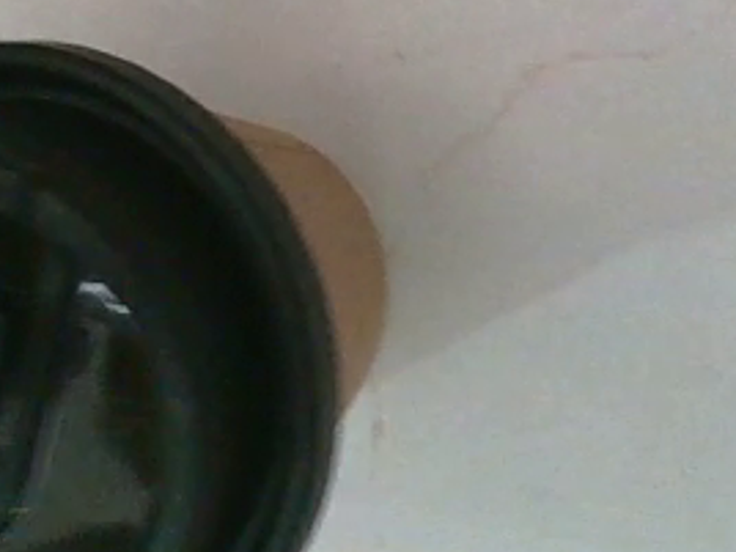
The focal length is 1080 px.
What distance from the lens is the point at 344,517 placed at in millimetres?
228

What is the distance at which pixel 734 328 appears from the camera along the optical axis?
20.3 cm

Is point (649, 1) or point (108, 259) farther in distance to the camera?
point (649, 1)

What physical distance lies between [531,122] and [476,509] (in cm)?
7.6

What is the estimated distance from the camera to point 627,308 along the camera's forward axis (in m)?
0.207

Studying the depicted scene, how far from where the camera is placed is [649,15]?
0.650ft

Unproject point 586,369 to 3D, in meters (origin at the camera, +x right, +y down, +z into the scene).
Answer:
(0.039, 0.017, 0.211)

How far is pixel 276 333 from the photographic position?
13.1 cm

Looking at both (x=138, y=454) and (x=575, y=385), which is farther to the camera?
(x=575, y=385)

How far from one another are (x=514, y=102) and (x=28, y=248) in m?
0.112

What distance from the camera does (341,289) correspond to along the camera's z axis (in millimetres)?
211

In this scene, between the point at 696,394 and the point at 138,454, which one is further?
the point at 696,394

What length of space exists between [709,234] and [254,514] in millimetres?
105

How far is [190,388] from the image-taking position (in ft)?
0.400

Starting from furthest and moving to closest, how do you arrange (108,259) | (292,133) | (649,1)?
(292,133)
(649,1)
(108,259)

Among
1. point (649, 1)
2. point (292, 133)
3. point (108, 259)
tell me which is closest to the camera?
point (108, 259)

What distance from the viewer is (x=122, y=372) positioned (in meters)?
0.123

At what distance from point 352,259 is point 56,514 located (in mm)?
97

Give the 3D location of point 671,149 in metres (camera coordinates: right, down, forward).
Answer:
(0.053, -0.023, 0.201)

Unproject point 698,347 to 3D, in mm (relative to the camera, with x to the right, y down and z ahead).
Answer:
(58, 12, 205)

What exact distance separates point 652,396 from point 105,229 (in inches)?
4.86

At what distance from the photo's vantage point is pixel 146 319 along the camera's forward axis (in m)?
0.120

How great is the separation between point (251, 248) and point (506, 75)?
93mm
